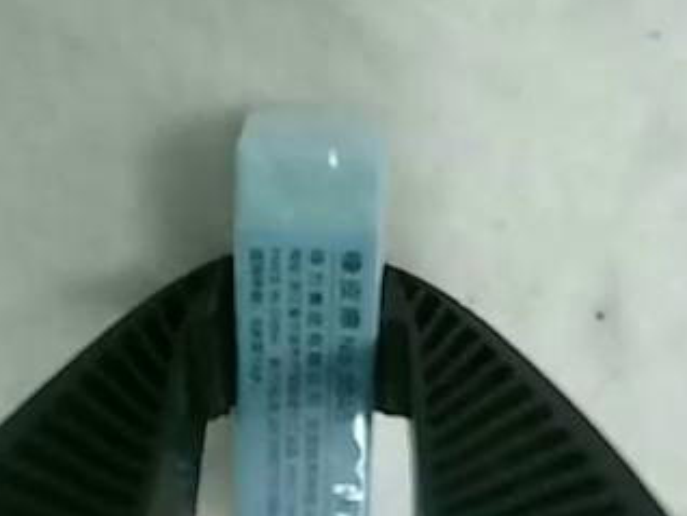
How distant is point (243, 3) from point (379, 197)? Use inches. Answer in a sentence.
The distance of point (379, 197) from point (243, 3) is about 1.5in.
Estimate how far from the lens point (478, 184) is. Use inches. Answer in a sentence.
The distance between the lens and point (478, 184) is 5.7in.
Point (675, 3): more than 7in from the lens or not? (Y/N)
N
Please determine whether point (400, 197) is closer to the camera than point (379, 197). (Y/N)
N
